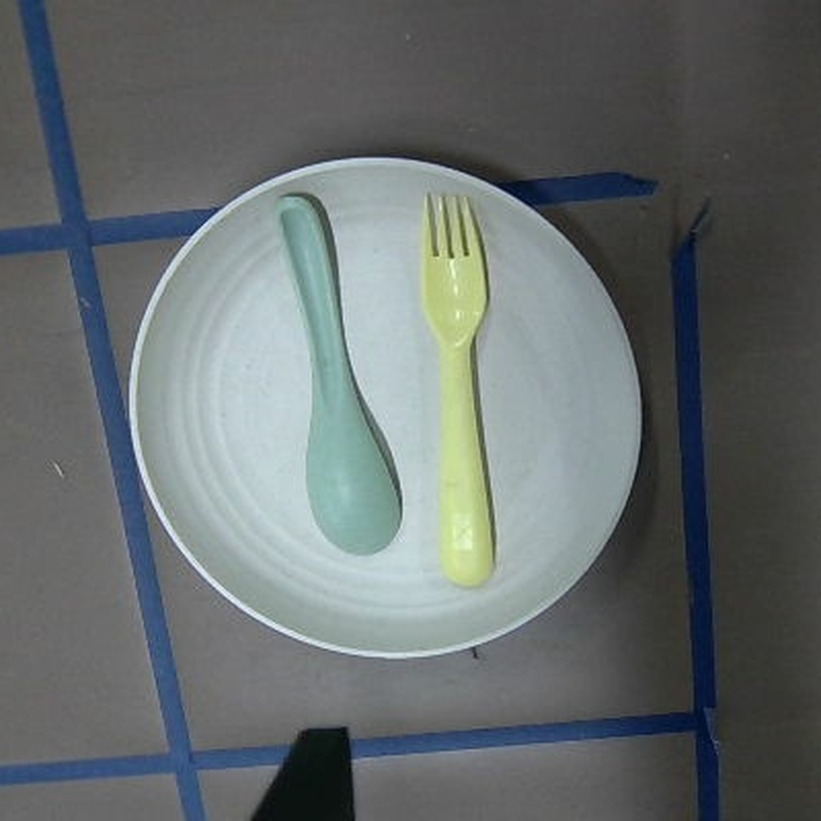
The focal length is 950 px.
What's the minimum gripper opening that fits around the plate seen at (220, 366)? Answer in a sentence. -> The estimated width of the plate seen at (220, 366) is 19.2 cm.
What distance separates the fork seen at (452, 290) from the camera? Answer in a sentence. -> From the viewpoint of this photo, the fork seen at (452, 290) is 35.7 cm away.
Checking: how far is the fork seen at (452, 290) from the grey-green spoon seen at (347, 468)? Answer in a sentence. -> Measured in 3D, the distance from the fork seen at (452, 290) to the grey-green spoon seen at (347, 468) is 8.1 cm.
